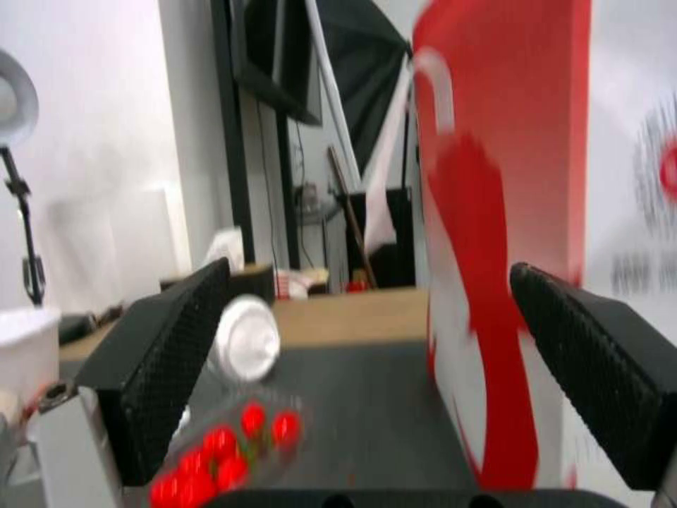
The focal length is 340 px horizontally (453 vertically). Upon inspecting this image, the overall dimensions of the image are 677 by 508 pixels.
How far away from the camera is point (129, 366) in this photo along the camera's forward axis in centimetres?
7.3

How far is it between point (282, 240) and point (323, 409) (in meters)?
1.063

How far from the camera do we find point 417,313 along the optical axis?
2.150ft

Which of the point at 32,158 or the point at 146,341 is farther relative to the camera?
the point at 32,158

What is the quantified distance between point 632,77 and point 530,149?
1.68 inches

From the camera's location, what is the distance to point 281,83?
3.309 feet

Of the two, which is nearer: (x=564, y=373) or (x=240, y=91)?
(x=564, y=373)

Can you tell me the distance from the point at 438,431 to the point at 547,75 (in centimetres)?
28.2

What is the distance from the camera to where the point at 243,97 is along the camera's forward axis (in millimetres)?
1090

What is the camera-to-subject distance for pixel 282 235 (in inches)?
56.71

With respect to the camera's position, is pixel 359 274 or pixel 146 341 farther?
pixel 359 274

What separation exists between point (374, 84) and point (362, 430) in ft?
3.783

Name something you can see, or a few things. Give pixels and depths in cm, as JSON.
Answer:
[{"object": "bag", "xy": [505, 212], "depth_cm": 19.4}]

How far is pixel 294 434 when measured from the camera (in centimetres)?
34.5

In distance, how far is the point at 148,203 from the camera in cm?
80.5

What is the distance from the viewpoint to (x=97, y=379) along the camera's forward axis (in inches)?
2.76

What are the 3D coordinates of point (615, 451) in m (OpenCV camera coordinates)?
(0.064, 0.034, 0.078)

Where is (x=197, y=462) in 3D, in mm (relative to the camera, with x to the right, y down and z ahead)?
(-132, 145, 317)
